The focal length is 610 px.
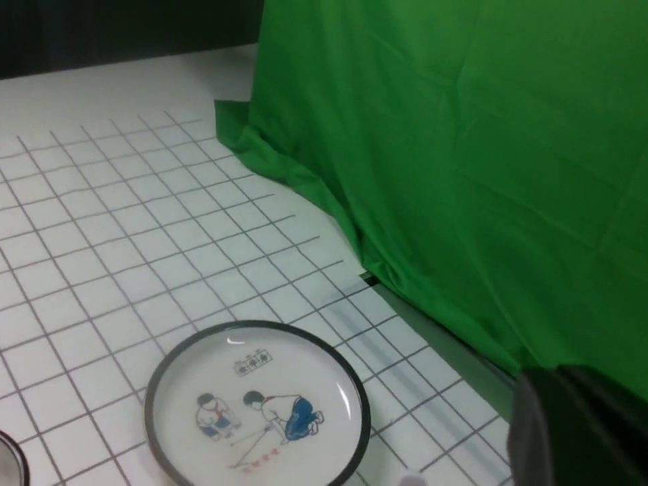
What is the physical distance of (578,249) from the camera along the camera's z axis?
0.53m

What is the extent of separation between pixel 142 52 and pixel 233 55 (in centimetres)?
15.1

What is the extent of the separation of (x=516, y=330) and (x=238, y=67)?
647mm

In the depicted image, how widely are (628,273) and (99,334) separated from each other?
46.5 centimetres

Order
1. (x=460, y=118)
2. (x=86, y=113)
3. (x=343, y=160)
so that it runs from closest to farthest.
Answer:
(x=460, y=118) < (x=343, y=160) < (x=86, y=113)

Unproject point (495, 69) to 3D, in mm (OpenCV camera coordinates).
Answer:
(151, -153, 542)

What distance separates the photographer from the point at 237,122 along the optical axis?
0.88 m

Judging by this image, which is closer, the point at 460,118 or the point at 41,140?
the point at 460,118

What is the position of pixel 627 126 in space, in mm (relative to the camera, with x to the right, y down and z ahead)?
(230, -88, 465)

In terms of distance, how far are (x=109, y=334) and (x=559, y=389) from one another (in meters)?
0.53

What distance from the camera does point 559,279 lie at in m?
0.55

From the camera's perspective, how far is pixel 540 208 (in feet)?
1.79

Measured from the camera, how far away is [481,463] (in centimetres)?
53.5

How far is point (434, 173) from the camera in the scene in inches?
24.95

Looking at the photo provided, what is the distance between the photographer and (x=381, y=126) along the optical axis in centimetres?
67.6

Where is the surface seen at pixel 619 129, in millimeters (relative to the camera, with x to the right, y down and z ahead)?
(227, -87, 470)

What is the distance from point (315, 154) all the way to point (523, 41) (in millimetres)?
325

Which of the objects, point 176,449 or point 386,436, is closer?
point 176,449

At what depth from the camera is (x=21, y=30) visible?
0.93 m

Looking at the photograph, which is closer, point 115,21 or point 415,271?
point 415,271

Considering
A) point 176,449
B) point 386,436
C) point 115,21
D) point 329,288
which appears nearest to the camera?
point 176,449

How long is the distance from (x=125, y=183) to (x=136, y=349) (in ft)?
0.83

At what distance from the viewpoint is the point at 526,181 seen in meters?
0.55
